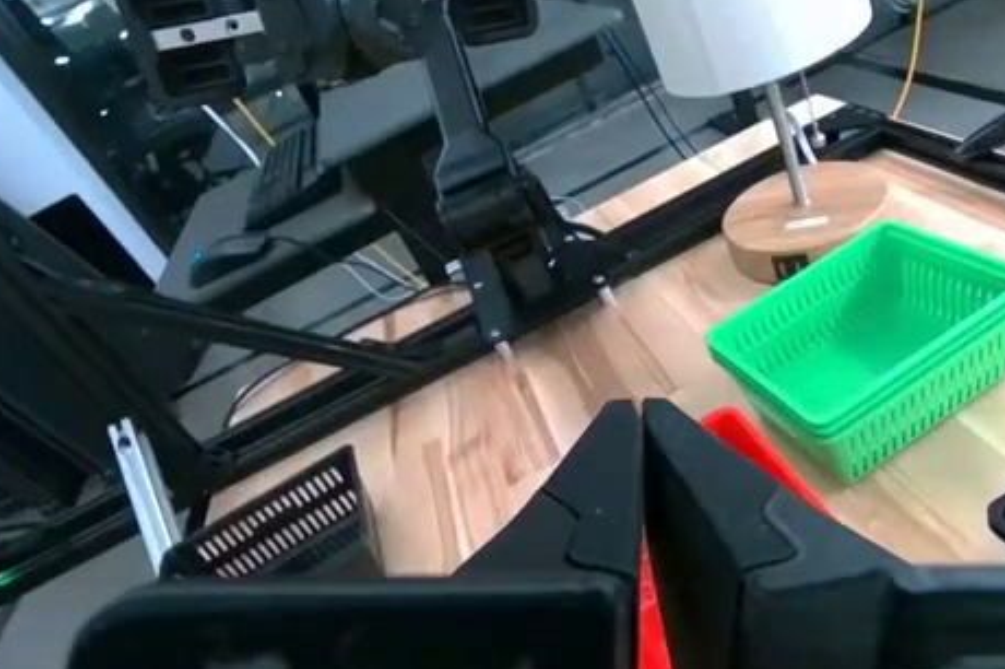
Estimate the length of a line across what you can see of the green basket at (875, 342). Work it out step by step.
True size: about 12.5 cm
Edge pixels: (830, 254), (942, 416)
Size in pixels = sqrt((942 - 830)^2 + (416 - 254)^2) = 197 px
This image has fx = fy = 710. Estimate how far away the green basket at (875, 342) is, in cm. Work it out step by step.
Depth = focal length * true size / size in pixels = 710 * 12.5 / 197 = 45.1 cm
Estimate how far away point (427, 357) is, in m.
0.66
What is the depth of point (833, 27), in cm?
46.1
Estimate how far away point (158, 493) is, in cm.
58.3
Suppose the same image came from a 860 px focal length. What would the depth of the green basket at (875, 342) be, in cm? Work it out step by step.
Depth = focal length * true size / size in pixels = 860 * 12.5 / 197 = 54.6 cm
